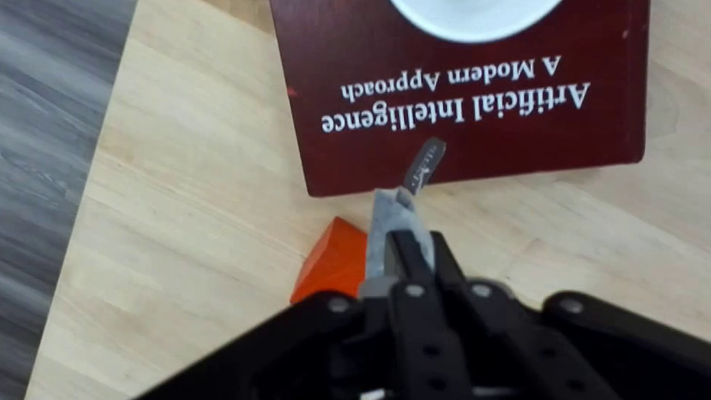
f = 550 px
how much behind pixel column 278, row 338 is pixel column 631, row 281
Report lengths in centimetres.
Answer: Depth difference is 28.2 cm.
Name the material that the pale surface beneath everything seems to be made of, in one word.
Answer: Wood
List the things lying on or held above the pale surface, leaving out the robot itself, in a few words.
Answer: dark red book, orange block, whitish item with dark tip
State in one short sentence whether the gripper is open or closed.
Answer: The gripper looks closed, with its black fingers close together.
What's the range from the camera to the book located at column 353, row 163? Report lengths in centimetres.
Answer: It's roughly 33.8 cm from the lens.
